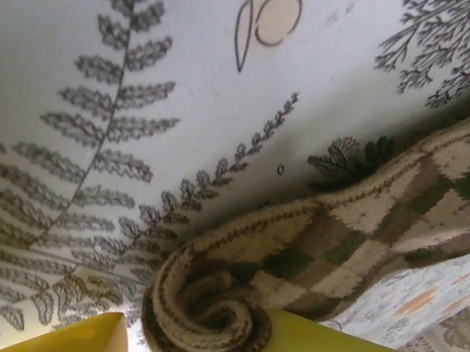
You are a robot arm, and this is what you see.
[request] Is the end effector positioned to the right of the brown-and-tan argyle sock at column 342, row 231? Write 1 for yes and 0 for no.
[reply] 0
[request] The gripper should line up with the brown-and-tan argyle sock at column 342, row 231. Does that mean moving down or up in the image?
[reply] up
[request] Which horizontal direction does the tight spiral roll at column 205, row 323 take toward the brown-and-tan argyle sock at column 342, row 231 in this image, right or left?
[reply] right
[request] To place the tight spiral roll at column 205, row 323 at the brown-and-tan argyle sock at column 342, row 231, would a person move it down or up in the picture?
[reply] up
